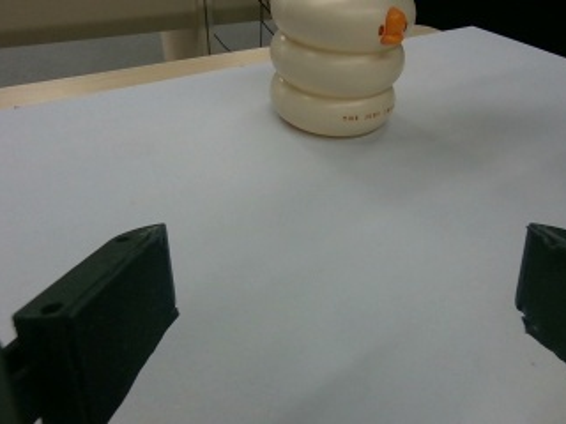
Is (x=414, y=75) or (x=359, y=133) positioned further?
(x=414, y=75)

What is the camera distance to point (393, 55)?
26.5 cm

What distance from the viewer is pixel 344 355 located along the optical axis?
0.164 metres

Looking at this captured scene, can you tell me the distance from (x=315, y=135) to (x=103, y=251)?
0.241m

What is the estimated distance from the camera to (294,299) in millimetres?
186

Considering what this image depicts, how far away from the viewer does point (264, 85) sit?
0.371 meters

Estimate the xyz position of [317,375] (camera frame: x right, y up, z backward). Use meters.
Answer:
(0.014, -0.068, -0.157)

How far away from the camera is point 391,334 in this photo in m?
0.172

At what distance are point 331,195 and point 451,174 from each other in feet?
0.314

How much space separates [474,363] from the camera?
16.2 centimetres

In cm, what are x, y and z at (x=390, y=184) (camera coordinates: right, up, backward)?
(7.4, 1.9, -25.7)

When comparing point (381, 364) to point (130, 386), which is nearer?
point (130, 386)

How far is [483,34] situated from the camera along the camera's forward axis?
0.534 m

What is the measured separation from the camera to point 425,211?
237 mm

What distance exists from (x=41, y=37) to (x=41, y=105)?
1353 mm

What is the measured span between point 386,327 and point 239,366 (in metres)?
0.068

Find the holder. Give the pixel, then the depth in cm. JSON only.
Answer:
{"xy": [336, 71], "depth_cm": 25.8}

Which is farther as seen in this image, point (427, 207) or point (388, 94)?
point (388, 94)
